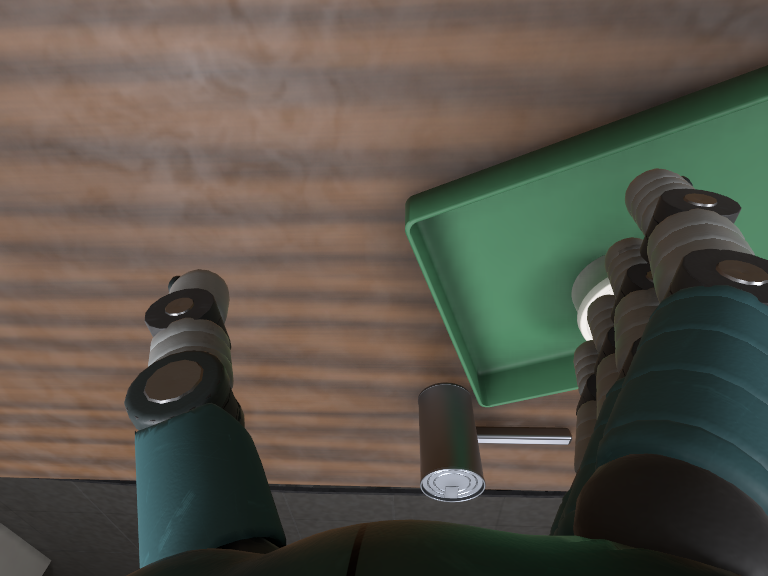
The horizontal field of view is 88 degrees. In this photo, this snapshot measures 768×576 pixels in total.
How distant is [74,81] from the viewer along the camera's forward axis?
30.0cm

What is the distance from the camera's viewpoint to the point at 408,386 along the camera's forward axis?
488 mm

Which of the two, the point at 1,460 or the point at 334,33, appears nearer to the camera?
the point at 334,33

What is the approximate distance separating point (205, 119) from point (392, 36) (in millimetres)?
157

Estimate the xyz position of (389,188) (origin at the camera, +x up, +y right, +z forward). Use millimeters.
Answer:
(85, 5, 338)

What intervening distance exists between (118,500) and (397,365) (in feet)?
8.892

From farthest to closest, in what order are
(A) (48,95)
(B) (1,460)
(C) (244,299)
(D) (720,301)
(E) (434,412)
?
(B) (1,460) → (E) (434,412) → (C) (244,299) → (A) (48,95) → (D) (720,301)

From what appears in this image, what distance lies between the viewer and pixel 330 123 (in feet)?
1.013

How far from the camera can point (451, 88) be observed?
290 millimetres

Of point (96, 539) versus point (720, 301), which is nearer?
point (720, 301)

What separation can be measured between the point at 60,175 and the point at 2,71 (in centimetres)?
8.0

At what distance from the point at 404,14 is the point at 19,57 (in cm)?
28.4

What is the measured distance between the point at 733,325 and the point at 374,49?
286 mm

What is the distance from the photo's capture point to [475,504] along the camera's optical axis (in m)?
2.156

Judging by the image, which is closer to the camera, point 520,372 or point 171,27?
point 171,27

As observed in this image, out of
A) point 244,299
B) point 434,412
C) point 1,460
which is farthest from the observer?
point 1,460

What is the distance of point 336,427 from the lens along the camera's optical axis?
546 millimetres

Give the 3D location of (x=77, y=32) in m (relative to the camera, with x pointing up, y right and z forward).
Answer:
(0.181, -0.217, 0.280)

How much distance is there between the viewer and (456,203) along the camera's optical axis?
291mm

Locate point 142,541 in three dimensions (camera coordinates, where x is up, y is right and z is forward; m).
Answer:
(-0.046, -0.044, 0.072)

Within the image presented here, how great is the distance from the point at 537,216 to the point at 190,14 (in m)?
0.302

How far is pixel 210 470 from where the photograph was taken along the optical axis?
3.05 inches

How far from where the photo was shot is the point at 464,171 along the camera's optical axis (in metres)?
0.326
